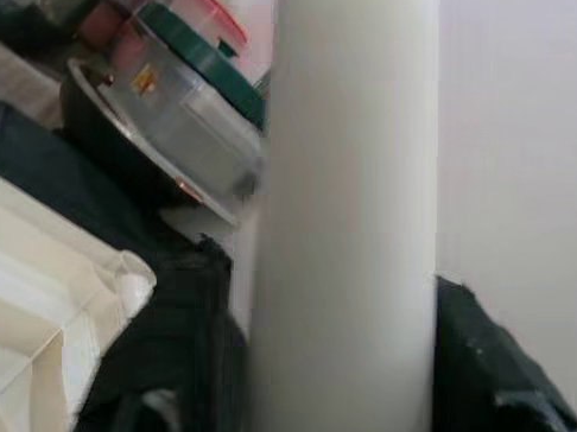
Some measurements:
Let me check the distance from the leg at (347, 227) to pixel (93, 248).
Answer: 47cm
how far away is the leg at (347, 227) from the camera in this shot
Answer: 7cm
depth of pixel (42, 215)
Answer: 46cm
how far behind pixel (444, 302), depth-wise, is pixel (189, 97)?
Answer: 71cm
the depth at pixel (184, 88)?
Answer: 80cm
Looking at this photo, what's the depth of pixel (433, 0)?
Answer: 8cm
